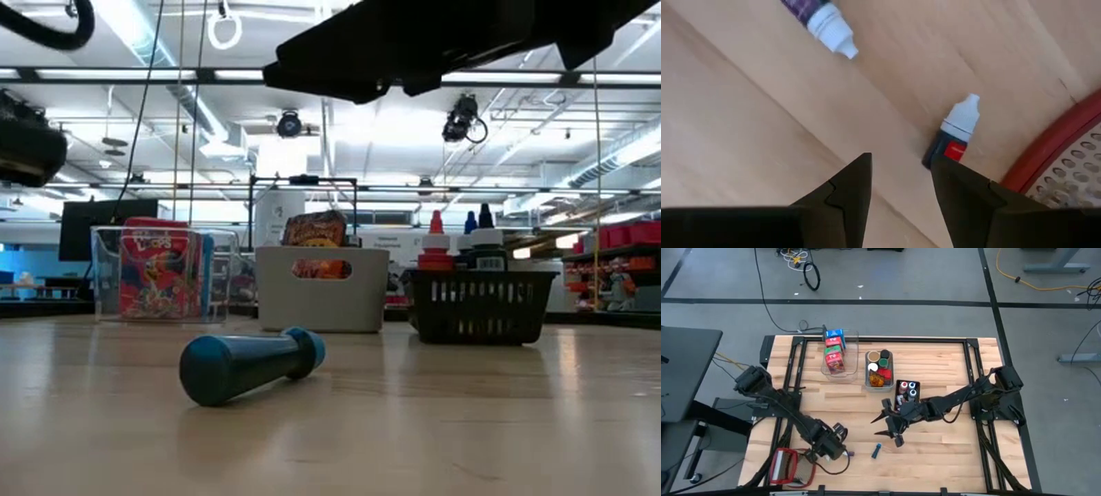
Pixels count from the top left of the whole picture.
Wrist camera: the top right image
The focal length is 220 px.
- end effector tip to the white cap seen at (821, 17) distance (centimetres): 8.3
